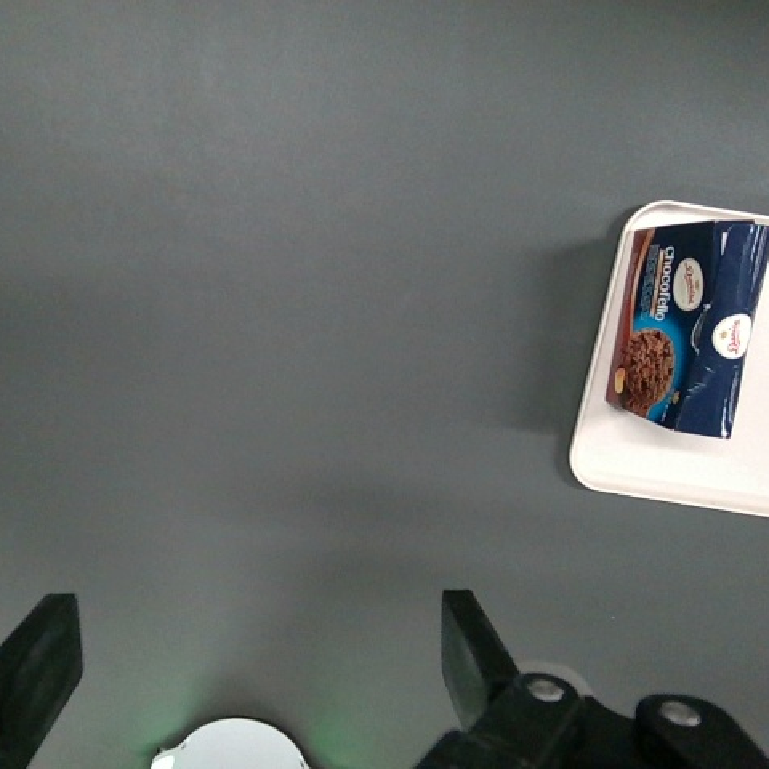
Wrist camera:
<question>Check whether the cookie box at (688,330) lies right of the TCP. (Y/N)</question>
<answer>Y.</answer>
<question>would 10 cm of forward travel leave the gripper short of the cookie box at (688,330)
(Y/N)</question>
<answer>Y.</answer>
